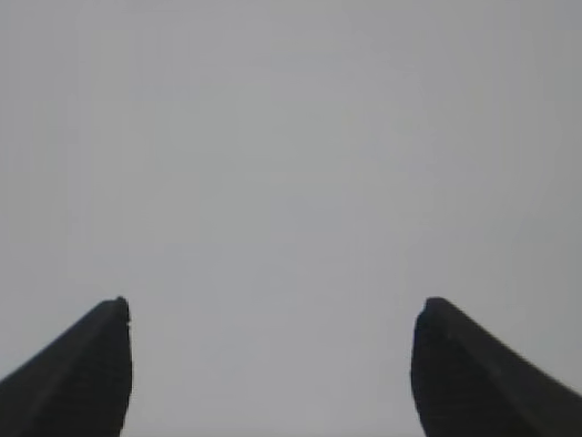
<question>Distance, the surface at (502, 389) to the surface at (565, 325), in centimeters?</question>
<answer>62.5 centimeters</answer>
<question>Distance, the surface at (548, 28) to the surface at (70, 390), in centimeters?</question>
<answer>59.3 centimeters</answer>
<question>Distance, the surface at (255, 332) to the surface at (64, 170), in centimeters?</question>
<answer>28.3 centimeters</answer>
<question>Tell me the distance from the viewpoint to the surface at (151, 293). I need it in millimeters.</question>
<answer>630 millimeters</answer>
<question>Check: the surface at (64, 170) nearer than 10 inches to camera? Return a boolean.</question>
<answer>false</answer>
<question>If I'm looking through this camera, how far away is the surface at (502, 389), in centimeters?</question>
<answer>8.4 centimeters</answer>
